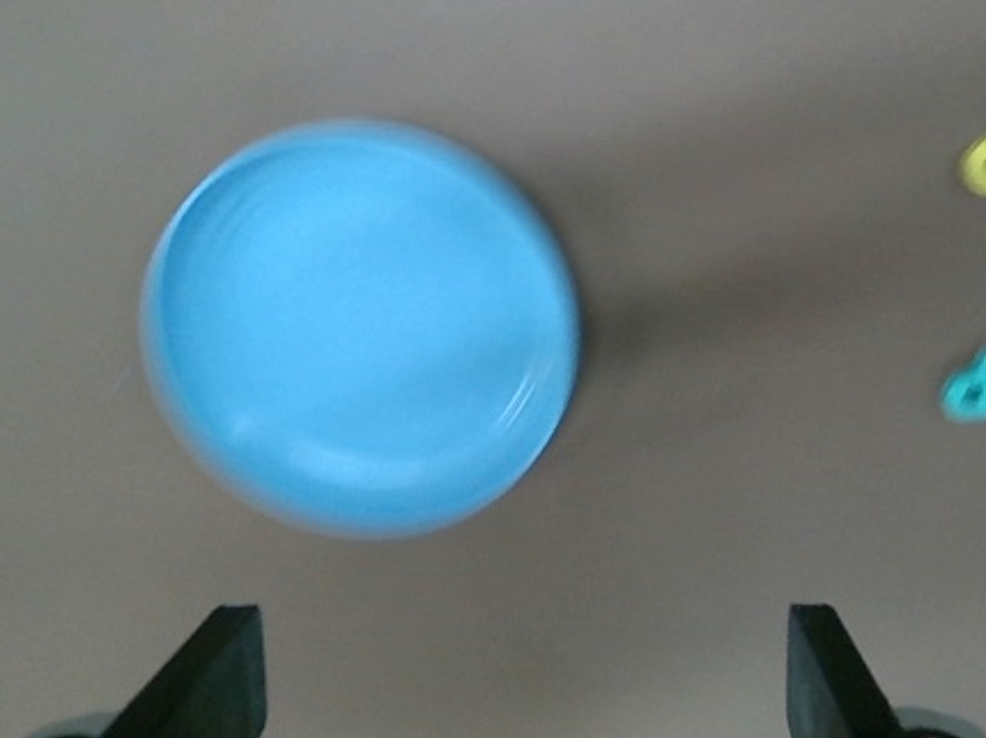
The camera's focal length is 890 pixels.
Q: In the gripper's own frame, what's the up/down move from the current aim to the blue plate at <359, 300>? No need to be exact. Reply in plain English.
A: The up/down offset of the blue plate at <359, 300> from the tool axis, in the gripper's frame, is 3 cm up.
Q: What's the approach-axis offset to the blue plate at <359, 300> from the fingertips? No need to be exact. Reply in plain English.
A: Measured along the approach axis, the fingertips are short of the blue plate at <359, 300> by 26 cm.
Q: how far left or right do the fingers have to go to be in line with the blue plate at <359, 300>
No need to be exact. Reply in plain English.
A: The lateral move that lines the hand up with the blue plate at <359, 300> is 10 cm to the left.
